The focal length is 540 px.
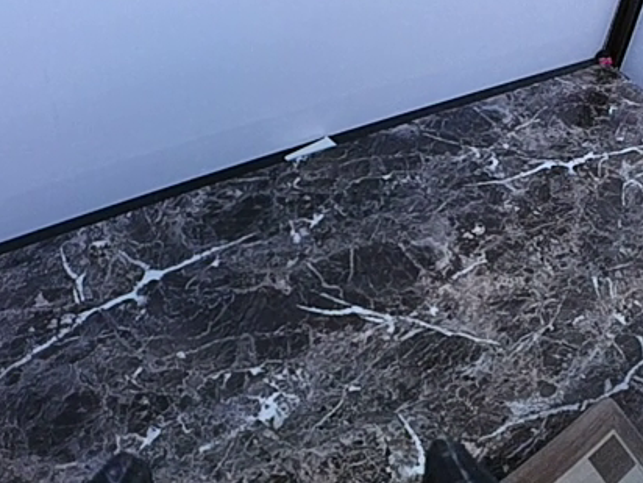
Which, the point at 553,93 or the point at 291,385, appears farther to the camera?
the point at 553,93

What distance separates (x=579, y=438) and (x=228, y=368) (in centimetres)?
26.9

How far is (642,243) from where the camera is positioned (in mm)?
508

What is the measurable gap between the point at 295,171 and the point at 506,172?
0.762ft

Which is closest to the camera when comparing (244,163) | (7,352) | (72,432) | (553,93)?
(72,432)

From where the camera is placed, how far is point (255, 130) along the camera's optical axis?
560mm

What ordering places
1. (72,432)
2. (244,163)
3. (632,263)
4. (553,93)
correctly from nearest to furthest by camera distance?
1. (72,432)
2. (632,263)
3. (244,163)
4. (553,93)

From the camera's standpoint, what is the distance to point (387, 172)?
558mm

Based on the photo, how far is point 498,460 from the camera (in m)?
0.364

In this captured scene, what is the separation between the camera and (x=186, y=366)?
1.324 ft

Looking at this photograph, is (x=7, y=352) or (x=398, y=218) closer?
(x=7, y=352)

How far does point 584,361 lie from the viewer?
0.417m

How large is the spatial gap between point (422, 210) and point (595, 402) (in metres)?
0.247

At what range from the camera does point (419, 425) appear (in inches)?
15.03

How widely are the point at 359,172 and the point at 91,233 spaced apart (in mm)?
279

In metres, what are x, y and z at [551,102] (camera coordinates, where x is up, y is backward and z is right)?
(0.181, -0.666, 0.315)

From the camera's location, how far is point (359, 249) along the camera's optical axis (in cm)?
49.0

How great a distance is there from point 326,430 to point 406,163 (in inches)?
12.01

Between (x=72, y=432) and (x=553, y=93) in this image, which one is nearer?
(x=72, y=432)

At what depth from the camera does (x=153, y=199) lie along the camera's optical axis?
53.6 cm

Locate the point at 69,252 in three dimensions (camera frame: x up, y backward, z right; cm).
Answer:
(-1.4, -46.6, -23.6)

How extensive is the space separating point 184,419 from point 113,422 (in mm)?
55

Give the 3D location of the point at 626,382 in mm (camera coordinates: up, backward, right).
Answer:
(-125, -403, 263)
